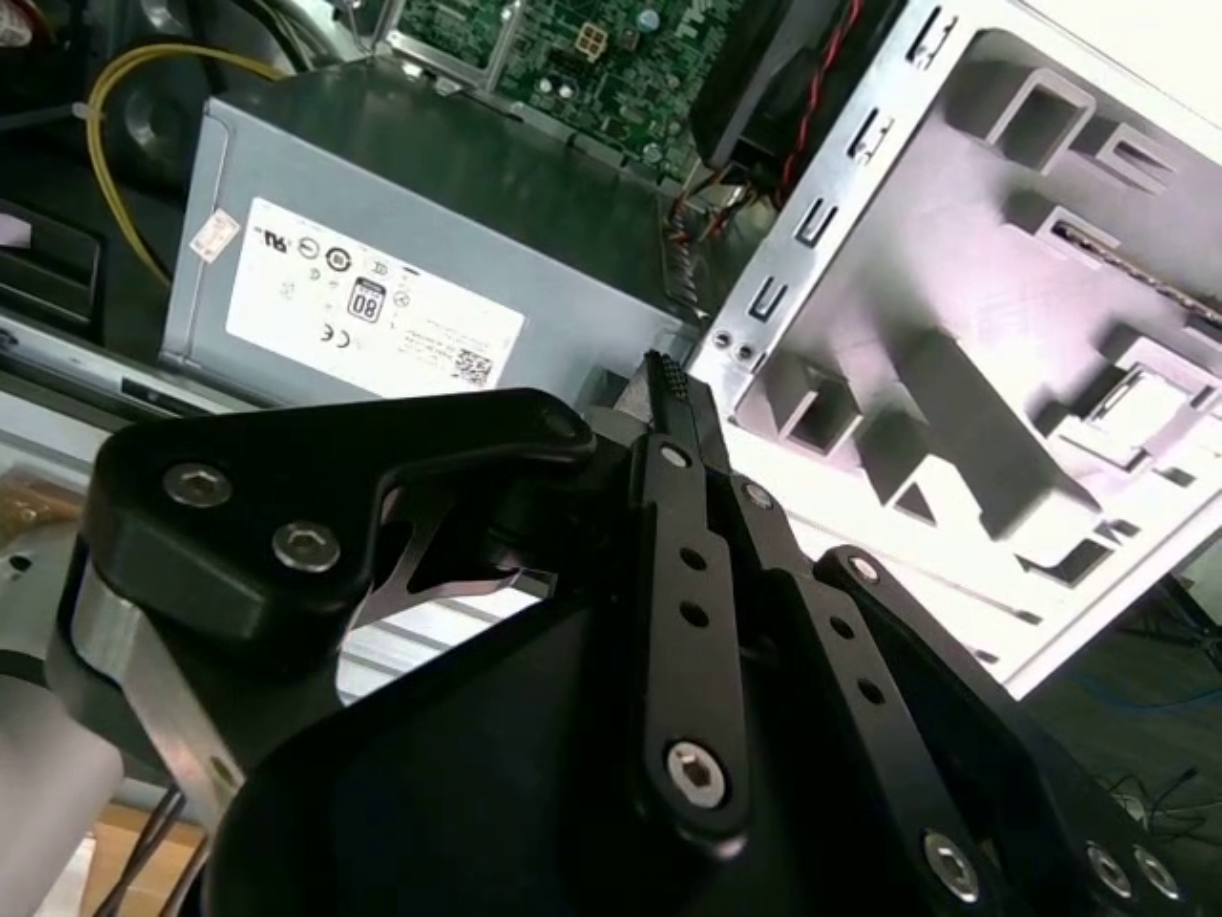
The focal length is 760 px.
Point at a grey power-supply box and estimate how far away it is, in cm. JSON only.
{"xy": [392, 239], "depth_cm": 20.2}
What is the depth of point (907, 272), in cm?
35.7
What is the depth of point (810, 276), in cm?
18.8
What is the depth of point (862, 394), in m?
0.391
